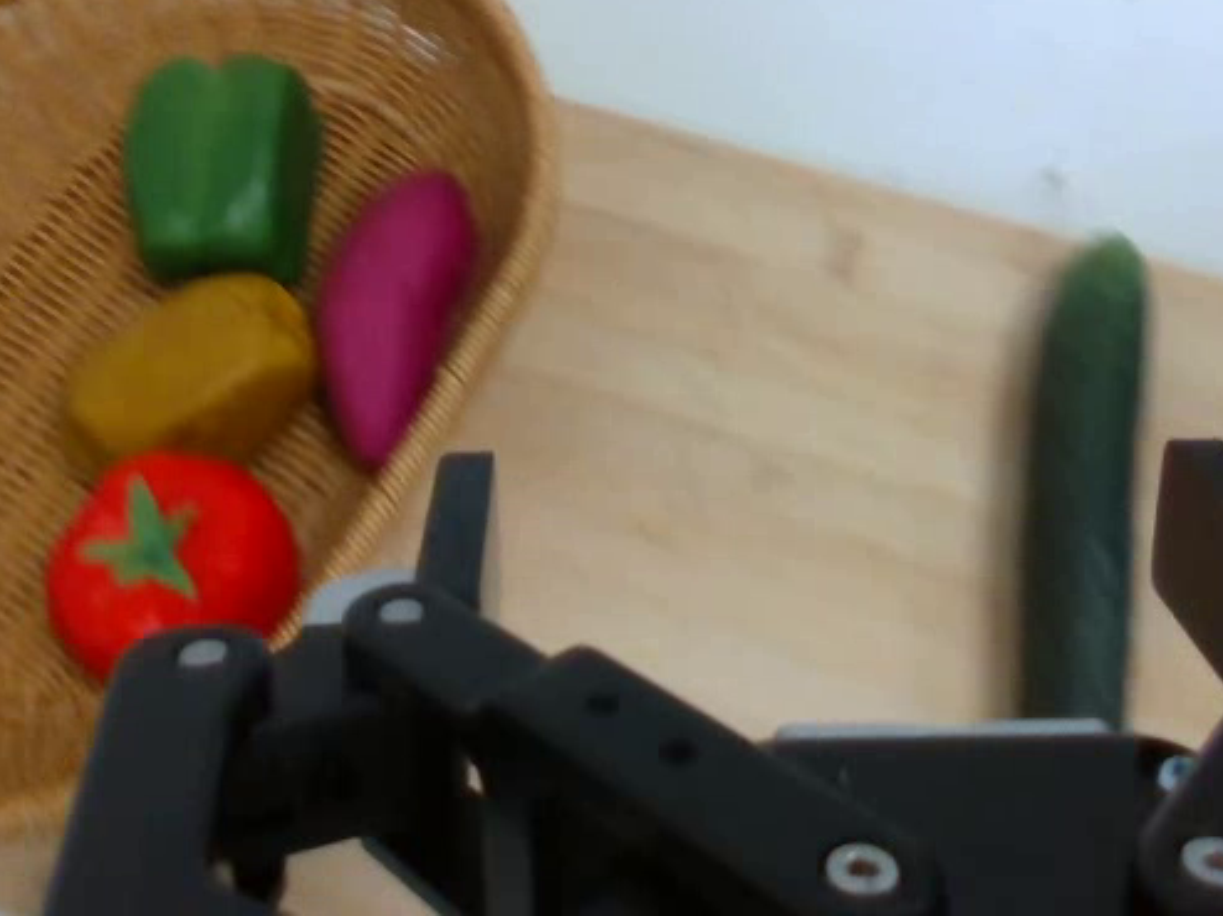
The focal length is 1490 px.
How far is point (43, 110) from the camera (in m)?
0.611
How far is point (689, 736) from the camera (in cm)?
10.9
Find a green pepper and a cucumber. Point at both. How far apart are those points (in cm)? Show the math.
Green pepper: at (224, 137), depth ≈ 54.0 cm
Cucumber: at (1078, 543), depth ≈ 49.2 cm
Offset across the image ≈ 32.2 cm
Depth offset = 54.0 − 49.2 = 4.8 cm
Total distance = √(offset across the image² + depth offset²) = √(32.2² + 4.8²) = 32.6 cm
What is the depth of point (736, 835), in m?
0.097
